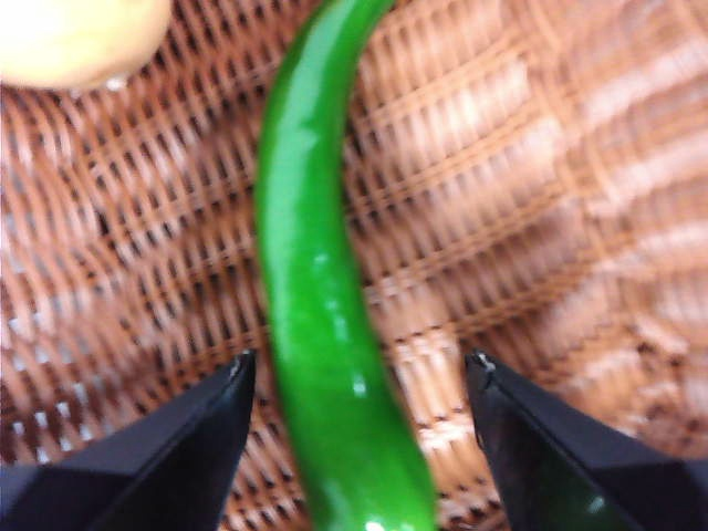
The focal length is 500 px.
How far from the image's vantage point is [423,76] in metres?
0.14

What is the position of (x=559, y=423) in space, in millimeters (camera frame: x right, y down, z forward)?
(36, 28, 91)

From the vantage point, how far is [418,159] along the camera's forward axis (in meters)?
0.14

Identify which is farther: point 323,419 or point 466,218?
point 466,218

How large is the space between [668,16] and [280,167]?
9.2cm

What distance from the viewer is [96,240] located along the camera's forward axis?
0.14m

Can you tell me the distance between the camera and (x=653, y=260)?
0.13 m

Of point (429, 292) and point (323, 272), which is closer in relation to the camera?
point (323, 272)

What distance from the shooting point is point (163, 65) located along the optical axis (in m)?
0.14

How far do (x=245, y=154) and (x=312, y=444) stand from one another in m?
0.08

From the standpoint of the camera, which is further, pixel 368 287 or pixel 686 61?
pixel 368 287

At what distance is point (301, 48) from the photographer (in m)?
0.13

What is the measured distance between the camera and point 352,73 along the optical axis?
5.19 inches

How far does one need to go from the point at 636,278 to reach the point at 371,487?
0.09 meters

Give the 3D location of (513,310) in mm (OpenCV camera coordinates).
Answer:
(42, 12, 141)

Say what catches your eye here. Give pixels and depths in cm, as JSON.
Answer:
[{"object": "basket", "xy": [530, 220], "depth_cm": 14.2}, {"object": "potato", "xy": [79, 40], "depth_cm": 10.5}, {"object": "pepper", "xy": [322, 321], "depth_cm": 11.4}]

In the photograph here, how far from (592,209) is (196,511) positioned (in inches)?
4.83

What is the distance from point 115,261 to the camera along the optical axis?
14.3cm
